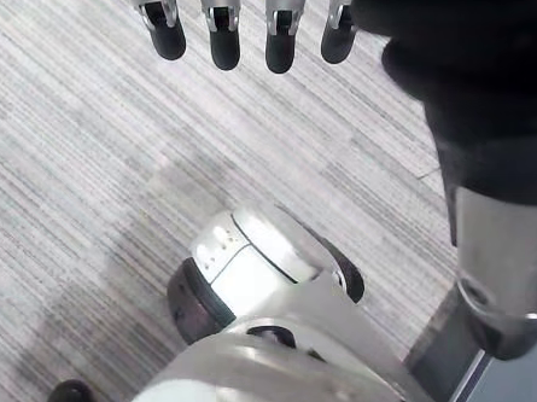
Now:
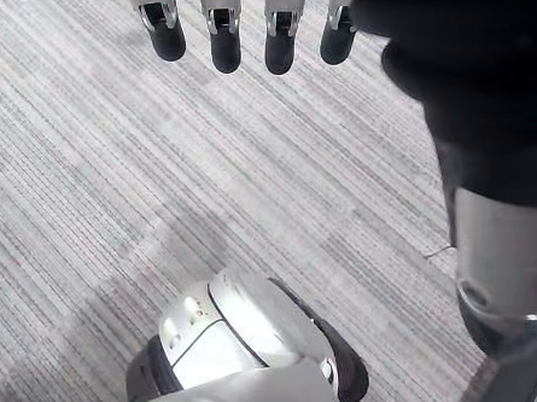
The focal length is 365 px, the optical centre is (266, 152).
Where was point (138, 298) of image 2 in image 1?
[153, 229]
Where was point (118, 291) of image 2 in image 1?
[134, 224]
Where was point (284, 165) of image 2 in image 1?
[282, 99]
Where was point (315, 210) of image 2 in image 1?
[314, 141]
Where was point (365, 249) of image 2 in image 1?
[361, 174]
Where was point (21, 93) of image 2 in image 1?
[8, 37]
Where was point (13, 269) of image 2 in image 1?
[33, 211]
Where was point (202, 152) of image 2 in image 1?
[200, 90]
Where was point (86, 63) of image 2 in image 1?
[70, 1]
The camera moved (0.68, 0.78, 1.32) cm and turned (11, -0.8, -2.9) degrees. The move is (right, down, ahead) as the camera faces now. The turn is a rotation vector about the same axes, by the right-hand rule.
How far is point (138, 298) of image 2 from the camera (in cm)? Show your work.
Same point in image 1: (153, 229)
Lens distortion: small
With the camera's turn undone = (153, 229) rotated by (-11, 0.8, 2.9) degrees = (146, 299)
Parallax in x = 146 − 138 = 8 px, too small to triangulate
Depth by eye ≈ 48.2 cm
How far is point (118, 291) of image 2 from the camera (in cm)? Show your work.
Same point in image 1: (134, 224)
Lens distortion: small
With the camera's turn undone = (134, 224) rotated by (-11, 0.8, 2.9) degrees = (127, 293)
Parallax in x = 127 − 118 = 9 px, too small to triangulate
Depth by eye ≈ 48.3 cm
